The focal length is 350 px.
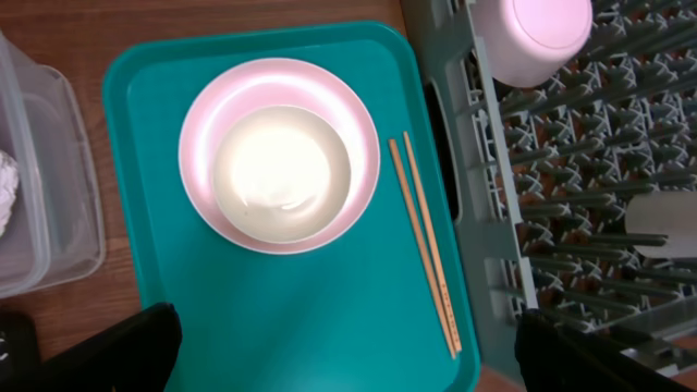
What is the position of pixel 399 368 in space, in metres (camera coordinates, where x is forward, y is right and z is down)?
(0.363, 0.051, 0.177)

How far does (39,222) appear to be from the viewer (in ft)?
0.717

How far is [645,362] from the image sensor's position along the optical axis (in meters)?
0.331

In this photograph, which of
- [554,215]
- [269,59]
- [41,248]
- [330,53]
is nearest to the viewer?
[41,248]

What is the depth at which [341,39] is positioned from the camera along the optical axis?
372mm

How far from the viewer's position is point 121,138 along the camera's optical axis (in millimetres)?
318

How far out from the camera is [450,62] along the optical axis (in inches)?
13.20

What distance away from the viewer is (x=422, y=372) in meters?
0.367

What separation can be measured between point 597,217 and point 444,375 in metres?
0.251

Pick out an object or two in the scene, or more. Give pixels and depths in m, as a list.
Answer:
- plate (208, 120): 0.334 m

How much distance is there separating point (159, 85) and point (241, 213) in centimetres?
14.5

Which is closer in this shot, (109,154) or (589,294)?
(109,154)

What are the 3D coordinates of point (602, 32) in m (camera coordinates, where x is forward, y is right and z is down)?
(0.422, 0.305, -0.198)

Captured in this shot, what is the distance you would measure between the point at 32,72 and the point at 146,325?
1.146 feet

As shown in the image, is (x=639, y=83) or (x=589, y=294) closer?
(x=589, y=294)

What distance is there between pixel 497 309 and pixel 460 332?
60 mm

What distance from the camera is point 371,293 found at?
0.362m

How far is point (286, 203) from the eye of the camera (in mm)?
346
